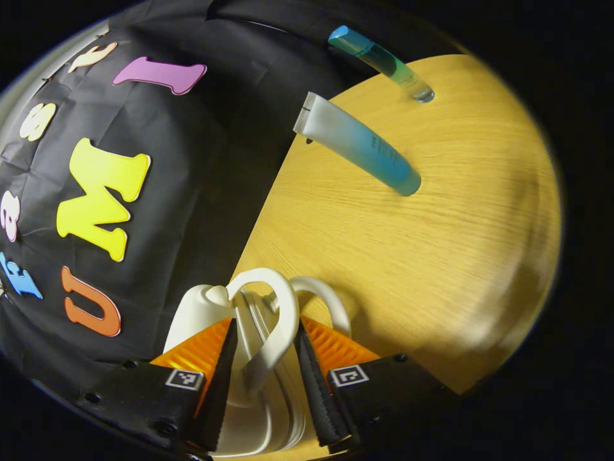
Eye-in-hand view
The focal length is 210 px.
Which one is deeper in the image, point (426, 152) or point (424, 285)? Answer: point (426, 152)
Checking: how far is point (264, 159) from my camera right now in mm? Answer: 498 millimeters
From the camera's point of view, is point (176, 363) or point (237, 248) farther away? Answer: point (237, 248)
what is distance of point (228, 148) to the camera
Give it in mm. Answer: 448 millimeters
